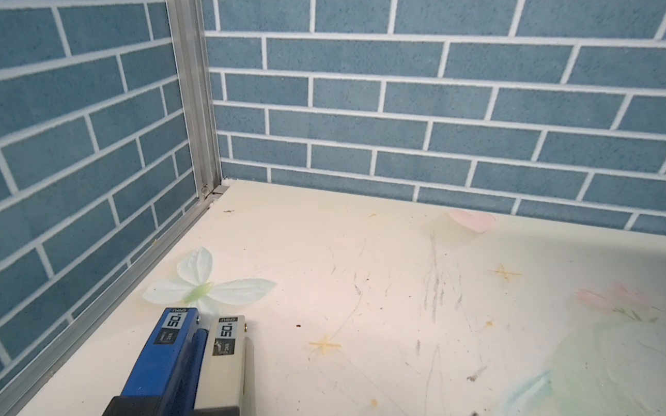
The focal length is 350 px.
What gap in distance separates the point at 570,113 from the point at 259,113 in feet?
1.227

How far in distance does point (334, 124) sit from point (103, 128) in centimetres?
27.8

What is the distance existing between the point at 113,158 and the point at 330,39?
0.923 feet

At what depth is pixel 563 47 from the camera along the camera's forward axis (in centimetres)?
39.7

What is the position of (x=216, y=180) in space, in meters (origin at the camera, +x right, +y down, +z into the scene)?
(-0.178, -0.038, 0.509)

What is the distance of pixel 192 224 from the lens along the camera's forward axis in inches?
16.30

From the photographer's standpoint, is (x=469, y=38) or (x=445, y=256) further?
(x=469, y=38)

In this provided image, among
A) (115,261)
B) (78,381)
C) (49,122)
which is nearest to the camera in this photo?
(78,381)

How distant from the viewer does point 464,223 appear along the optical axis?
1.401 feet

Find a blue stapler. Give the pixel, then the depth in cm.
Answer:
[165,360], 19.5 cm

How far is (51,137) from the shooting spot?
276mm

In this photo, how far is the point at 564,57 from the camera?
40.2cm

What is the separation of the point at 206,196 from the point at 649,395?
1.577 feet

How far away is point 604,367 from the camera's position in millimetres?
275

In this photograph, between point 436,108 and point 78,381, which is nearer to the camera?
point 78,381

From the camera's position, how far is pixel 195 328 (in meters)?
0.236

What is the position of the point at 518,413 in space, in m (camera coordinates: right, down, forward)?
(0.119, 0.126, 0.236)

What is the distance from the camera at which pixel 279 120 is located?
49.3 centimetres
